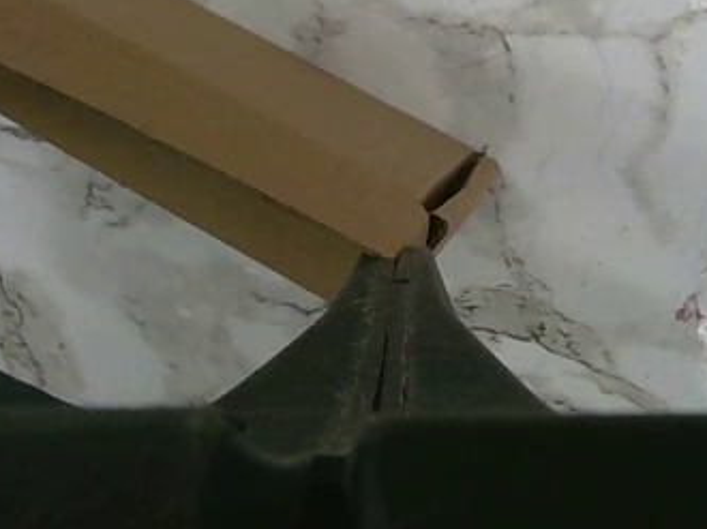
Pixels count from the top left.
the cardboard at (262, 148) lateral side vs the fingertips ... Left
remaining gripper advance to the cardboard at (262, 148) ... 0.8 inches
